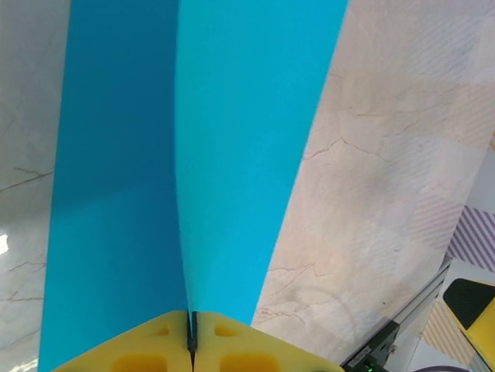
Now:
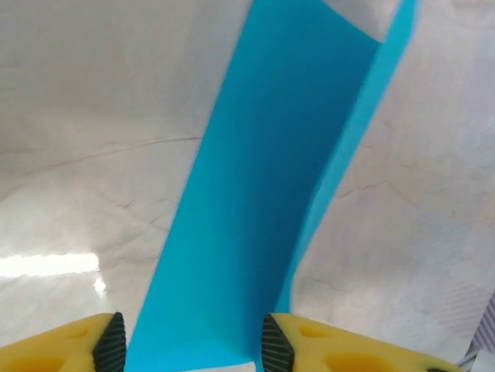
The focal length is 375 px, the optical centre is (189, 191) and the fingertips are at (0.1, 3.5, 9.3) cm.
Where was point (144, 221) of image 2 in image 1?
out of view
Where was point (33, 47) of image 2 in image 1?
out of view
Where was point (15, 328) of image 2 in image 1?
out of view
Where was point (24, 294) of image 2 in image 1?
out of view
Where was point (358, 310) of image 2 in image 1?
[324, 278]
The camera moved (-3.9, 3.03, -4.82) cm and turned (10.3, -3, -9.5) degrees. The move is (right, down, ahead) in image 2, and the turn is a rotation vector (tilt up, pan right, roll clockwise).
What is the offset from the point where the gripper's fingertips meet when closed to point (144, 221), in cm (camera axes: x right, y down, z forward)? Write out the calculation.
Same point in image 1: out of view, so can't triangulate
Estimated depth ≈ 15.4 cm
Right of the camera = (x - centre x) · depth / focal length = (144 - 189) · 15.4 / 375 = -1.8 cm
Down from the camera = (y - centre y) · depth / focal length = (221 - 191) · 15.4 / 375 = 1.2 cm
Offset = (right, down, depth) - fingertips = (-1.8, 1.2, 15.4) - (0.1, 3.5, 9.3) = (-1.9, -2.3, 6.1) cm
Would the fingertips close on that exact spot? no
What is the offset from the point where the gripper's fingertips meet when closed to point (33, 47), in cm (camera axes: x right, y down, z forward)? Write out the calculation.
Same point in image 1: out of view, so can't triangulate
Estimated depth ≈ 11.2 cm
Right of the camera = (x - centre x) · depth / focal length = (33 - 189) · 11.2 / 375 = -4.7 cm
Down from the camera = (y - centre y) · depth / focal length = (47 - 191) · 11.2 / 375 = -4.3 cm
Offset = (right, down, depth) - fingertips = (-4.7, -4.3, 11.2) - (0.1, 3.5, 9.3) = (-4.8, -7.8, 1.9) cm
Would the fingertips close on that exact spot? no
